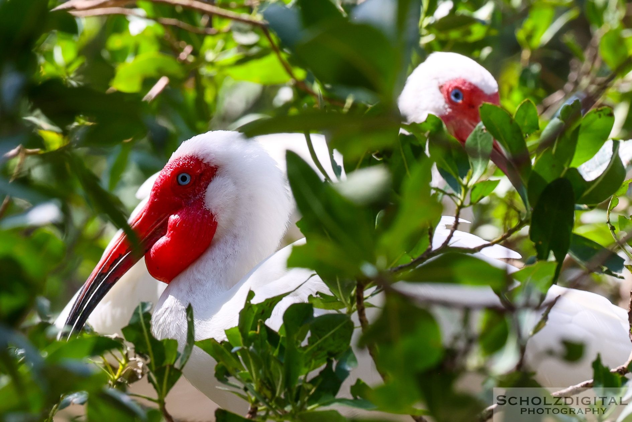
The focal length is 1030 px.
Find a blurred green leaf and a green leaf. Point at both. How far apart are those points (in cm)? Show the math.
Blurred green leaf: at (458, 272), depth ≈ 53.3 cm
Green leaf: at (330, 213), depth ≈ 54.6 cm
Gap across the image ≈ 7.3 cm
Depth gap = 54.6 − 53.3 = 1.3 cm
Total distance = √(gap across the image² + depth gap²) = √(7.3² + 1.3²) = 7.4 cm
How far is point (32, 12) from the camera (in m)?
0.54
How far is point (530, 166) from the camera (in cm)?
66.0
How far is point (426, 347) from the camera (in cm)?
54.3
